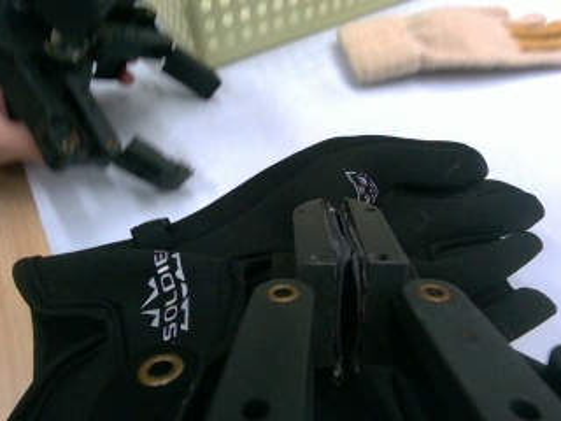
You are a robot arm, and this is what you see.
Operator: Which of the surface at (360,86) and the surface at (99,46) is at the front, depth-wise?
Robot: surface at (99,46)
Operator: So how far away from us is the pale yellow perforated basket at (265,27) in this picture in cm? Just the number.
Robot: 31.7
Operator: Which one is more in the foreground, the surface at (14,207) or the surface at (76,127)?
Robot: surface at (76,127)
Operator: Which is further into the scene, the surface at (202,202) or the surface at (426,95)?
Robot: surface at (426,95)
Operator: what is distance of the surface at (137,86) to the camera
Report lengths in cm. Just the number.
Robot: 31.1
